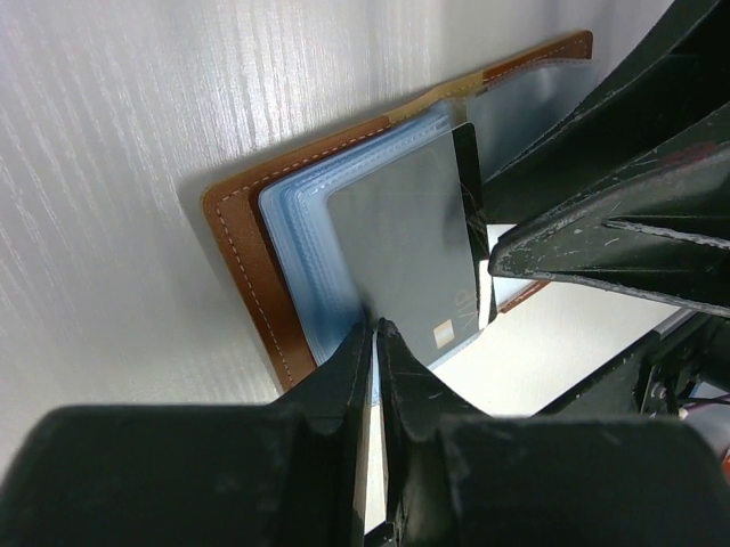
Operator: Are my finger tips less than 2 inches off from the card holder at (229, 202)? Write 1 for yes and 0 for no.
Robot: 0
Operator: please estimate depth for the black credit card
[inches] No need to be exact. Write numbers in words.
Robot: Five inches.
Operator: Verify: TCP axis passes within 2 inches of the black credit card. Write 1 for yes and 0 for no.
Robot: 1
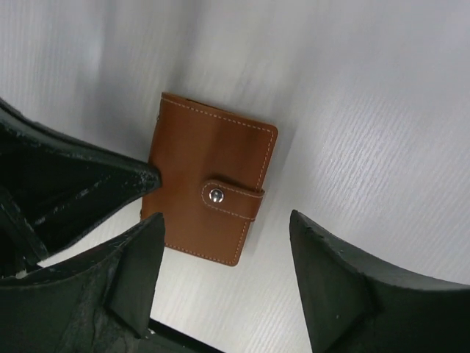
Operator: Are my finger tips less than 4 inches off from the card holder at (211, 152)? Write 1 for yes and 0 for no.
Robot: 1
